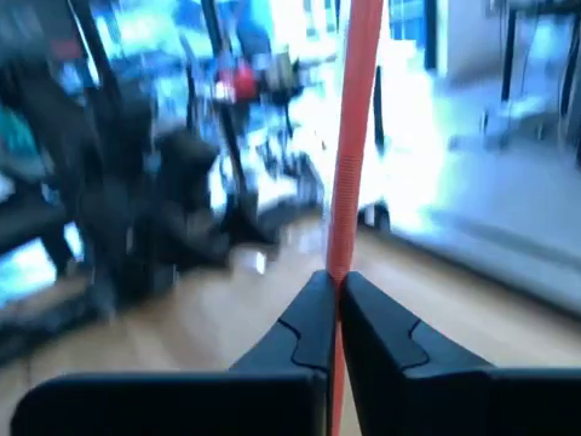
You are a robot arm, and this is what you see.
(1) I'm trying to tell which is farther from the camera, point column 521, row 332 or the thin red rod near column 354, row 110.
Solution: Point column 521, row 332.
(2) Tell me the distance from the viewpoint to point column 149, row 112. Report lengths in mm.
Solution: Approx. 403 mm.
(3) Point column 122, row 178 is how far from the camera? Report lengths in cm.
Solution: Approx. 42.0 cm.
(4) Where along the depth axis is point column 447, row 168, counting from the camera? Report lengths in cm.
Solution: Approx. 267.3 cm.
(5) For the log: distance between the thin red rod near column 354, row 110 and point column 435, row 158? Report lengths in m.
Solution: Approx. 3.006 m.
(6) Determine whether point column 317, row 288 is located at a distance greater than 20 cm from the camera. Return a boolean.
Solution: False
